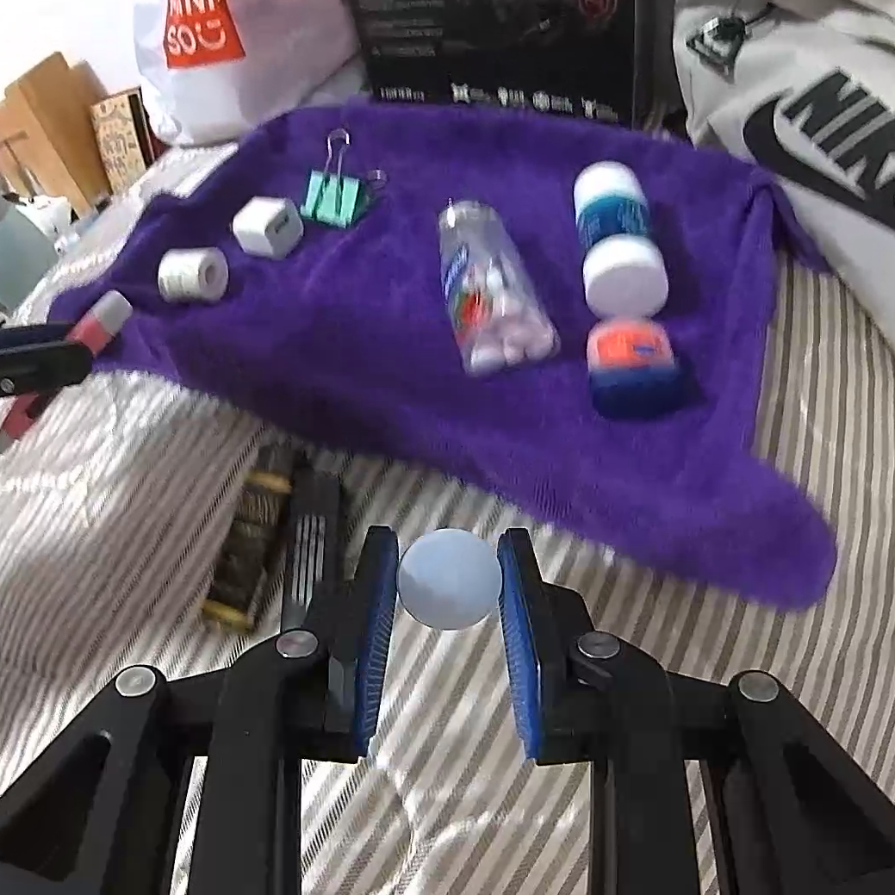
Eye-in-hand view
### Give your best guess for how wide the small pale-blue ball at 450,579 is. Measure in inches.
Approximately 0.8 in.

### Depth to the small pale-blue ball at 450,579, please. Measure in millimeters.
Approximately 101 mm.

